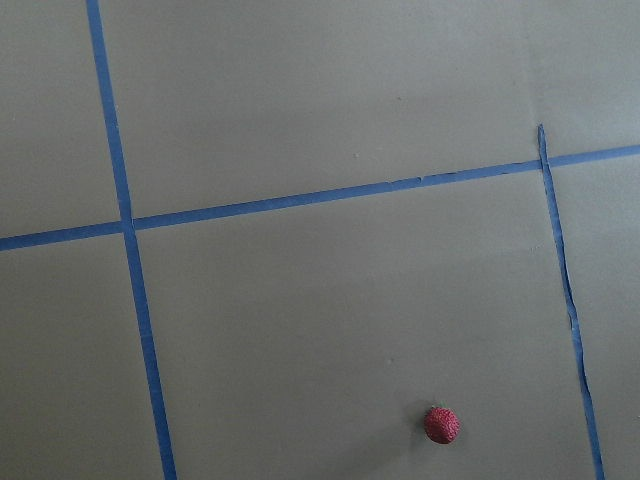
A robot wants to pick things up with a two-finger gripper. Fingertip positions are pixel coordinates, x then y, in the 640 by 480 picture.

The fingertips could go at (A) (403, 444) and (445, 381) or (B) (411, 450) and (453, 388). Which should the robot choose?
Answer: B

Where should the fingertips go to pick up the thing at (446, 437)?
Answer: [[412, 449], [462, 399]]

